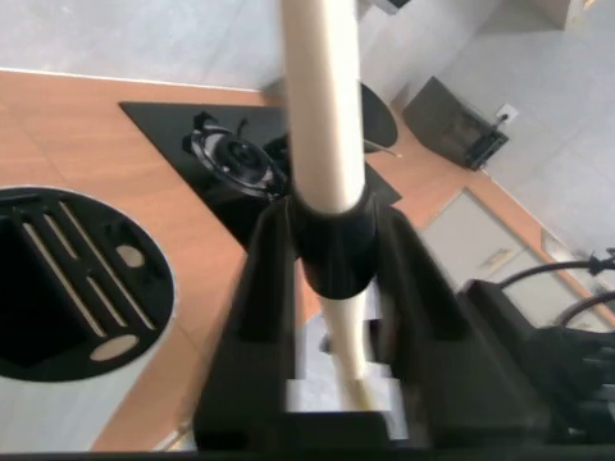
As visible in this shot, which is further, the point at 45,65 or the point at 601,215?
the point at 601,215

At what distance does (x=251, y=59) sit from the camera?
87.7cm

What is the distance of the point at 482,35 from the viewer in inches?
63.20

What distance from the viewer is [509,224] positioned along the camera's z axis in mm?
1425

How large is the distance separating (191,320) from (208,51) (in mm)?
532

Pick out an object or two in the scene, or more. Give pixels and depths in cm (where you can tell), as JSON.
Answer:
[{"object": "black band", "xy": [329, 237]}, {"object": "black gas hob", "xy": [235, 146], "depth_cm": 72.5}]

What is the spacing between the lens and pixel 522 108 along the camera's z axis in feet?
5.226

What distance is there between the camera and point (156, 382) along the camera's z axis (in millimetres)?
424

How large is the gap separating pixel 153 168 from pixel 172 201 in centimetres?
6.4

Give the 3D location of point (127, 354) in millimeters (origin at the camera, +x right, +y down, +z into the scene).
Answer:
(-105, 72, 240)

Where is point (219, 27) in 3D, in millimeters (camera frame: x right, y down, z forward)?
(-158, -364, 752)

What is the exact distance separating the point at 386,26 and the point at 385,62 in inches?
6.25

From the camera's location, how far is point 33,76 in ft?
1.932

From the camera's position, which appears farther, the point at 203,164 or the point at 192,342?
the point at 203,164

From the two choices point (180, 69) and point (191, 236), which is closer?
point (191, 236)

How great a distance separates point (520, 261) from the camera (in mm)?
1400

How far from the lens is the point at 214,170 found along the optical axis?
0.663 meters

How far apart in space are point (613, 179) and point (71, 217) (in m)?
1.756
